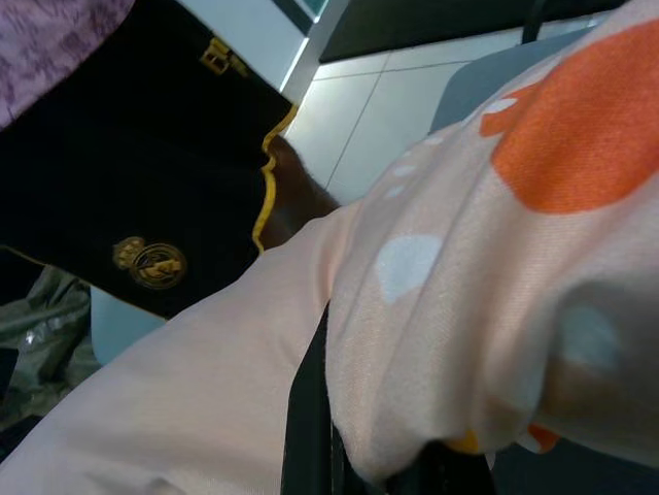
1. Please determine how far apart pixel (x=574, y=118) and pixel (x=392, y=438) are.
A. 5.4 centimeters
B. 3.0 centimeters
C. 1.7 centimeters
A.
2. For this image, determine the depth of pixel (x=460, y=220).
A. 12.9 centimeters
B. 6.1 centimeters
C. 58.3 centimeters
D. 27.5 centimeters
B.
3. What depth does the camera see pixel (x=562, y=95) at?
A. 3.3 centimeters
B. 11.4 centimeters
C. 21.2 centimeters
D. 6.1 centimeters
D.
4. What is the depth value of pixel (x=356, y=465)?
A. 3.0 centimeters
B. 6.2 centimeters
B.
